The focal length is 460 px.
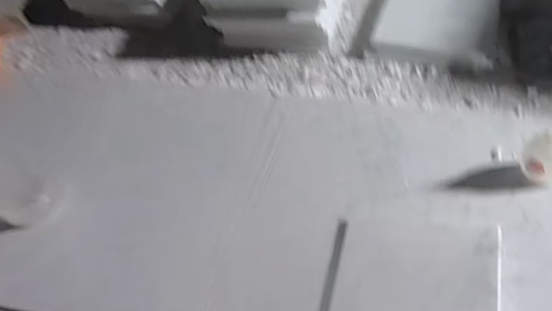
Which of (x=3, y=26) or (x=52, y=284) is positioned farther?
(x=3, y=26)

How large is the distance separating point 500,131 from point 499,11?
0.681 feet

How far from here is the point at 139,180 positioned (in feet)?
1.93

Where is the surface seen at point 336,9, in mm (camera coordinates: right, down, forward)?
(94, -219, 687)

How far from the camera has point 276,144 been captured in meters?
0.58

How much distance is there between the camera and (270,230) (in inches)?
20.36

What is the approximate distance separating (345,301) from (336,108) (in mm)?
249

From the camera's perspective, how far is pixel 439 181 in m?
0.49

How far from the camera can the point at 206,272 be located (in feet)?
1.69

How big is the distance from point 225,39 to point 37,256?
341 millimetres

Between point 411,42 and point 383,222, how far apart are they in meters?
0.26

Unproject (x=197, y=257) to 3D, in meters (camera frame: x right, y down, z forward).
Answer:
(-0.076, 0.107, 0.527)

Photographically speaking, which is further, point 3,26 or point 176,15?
point 3,26

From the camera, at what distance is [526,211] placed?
1.429ft

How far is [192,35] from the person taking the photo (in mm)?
719

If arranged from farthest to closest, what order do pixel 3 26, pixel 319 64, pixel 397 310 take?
pixel 3 26
pixel 319 64
pixel 397 310

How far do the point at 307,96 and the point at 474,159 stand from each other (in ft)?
0.76

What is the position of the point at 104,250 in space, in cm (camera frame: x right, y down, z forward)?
(-17.2, 9.9, 55.1)

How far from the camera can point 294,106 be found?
60.6 centimetres

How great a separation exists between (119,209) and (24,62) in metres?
0.35

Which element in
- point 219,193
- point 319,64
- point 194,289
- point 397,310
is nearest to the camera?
point 397,310

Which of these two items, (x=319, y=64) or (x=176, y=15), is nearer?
(x=319, y=64)

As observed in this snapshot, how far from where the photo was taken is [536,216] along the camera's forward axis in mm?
430
